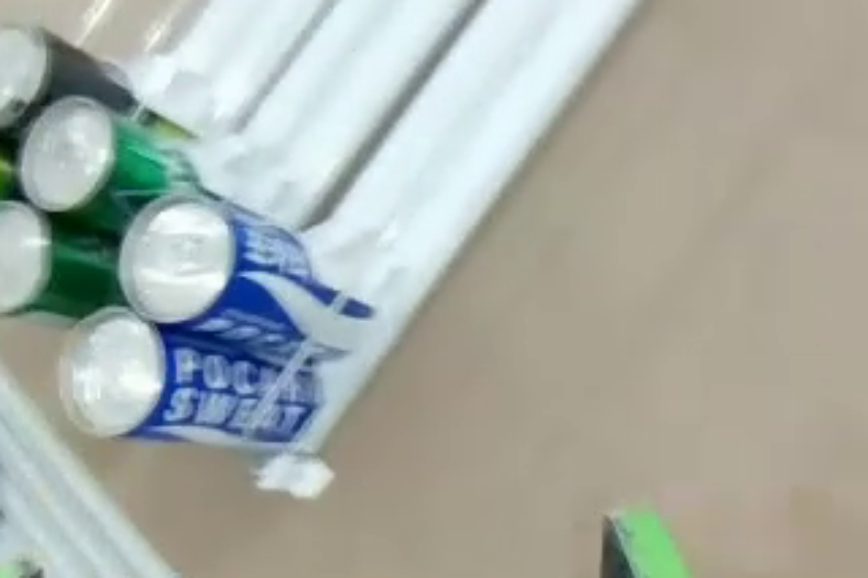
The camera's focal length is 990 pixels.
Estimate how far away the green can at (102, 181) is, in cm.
42.4
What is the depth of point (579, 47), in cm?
46.9
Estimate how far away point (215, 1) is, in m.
0.564
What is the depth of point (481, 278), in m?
0.480
